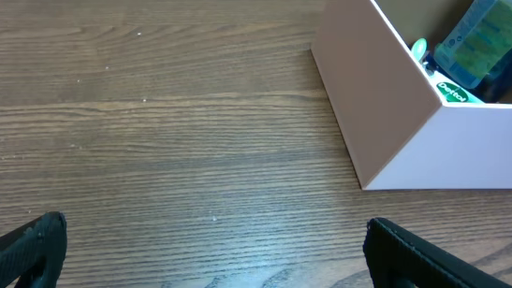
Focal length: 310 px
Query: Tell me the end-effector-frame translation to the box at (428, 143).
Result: 13.4 cm right; 2.5 cm down; 9.5 cm forward
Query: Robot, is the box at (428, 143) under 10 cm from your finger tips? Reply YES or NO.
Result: NO
